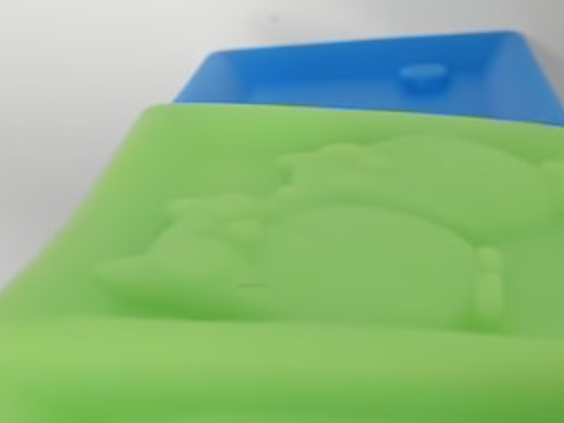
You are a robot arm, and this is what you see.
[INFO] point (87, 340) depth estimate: 7.2 centimetres
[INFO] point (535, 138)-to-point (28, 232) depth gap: 8.5 centimetres
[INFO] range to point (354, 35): 16.4 centimetres
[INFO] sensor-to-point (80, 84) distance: 17.3 centimetres
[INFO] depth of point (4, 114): 17.6 centimetres
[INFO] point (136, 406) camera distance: 7.2 centimetres
